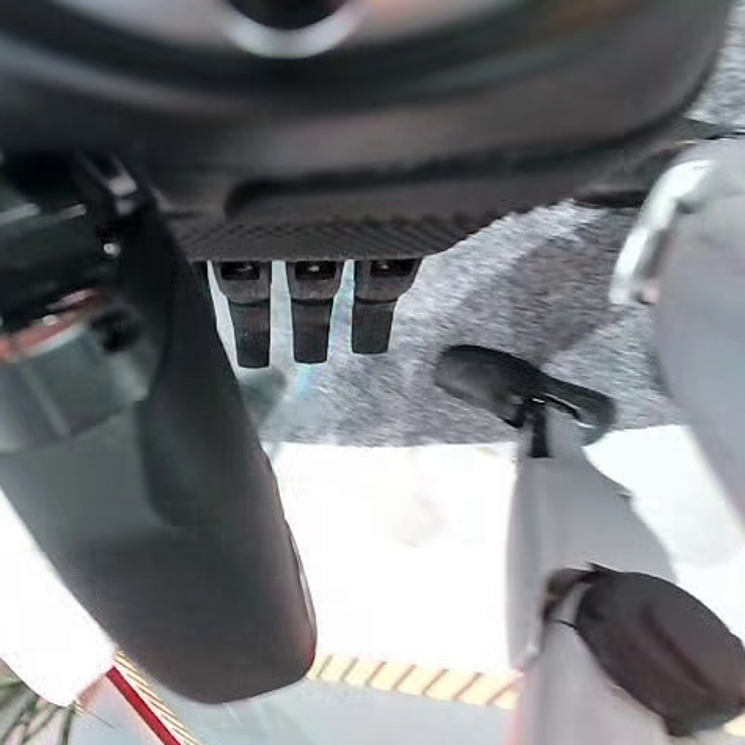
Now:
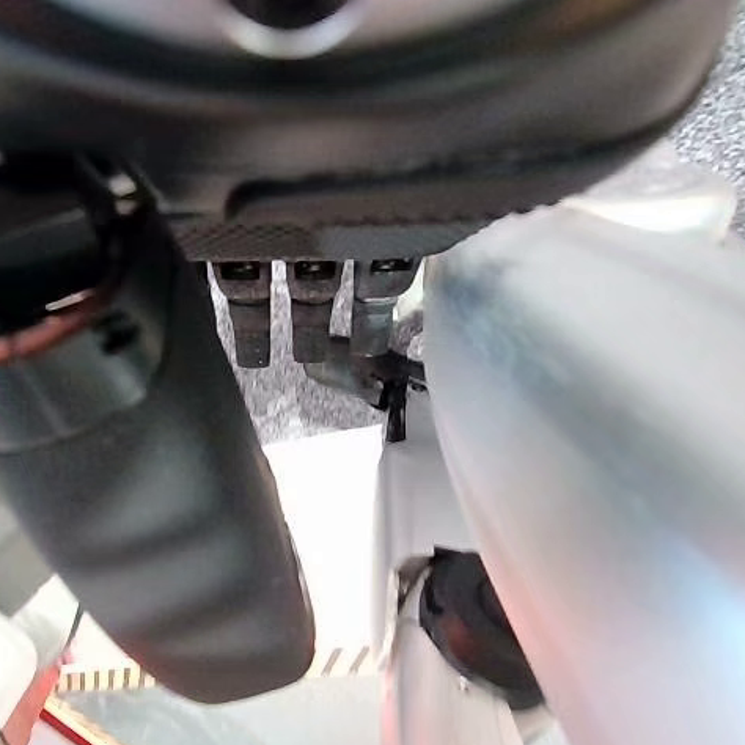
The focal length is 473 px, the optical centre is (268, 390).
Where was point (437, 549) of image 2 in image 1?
[593, 565]
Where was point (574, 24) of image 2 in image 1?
on the gripper
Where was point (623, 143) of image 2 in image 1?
on the gripper
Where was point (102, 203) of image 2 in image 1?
on the gripper
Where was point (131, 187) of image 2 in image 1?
on the gripper
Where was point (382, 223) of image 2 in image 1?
on the gripper
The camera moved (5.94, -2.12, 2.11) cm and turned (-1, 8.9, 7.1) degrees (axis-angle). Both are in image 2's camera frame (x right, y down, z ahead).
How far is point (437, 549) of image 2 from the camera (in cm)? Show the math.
Same point in image 1: (593, 565)
Lens distortion: small
Corrected for the turn = (593, 565) rotated by (1, -8.9, -7.1) degrees = (510, 507)
Parallax in x = 510 - 437 = 73 px
Pixels from centre = 510 - 268 = 242 px
Depth = (focal length × move right - pixels from centre × move ahead) / parallax = (473 × 5.94 - 242 × 2.11) / 73 = (2809.62 - 510.62) / 73 = 2299 / 73 = 31.5 cm
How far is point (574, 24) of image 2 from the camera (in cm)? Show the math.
Same point in image 1: it moves with the camera, so can't triangulate
Depth by eye ≈ 4.4 cm
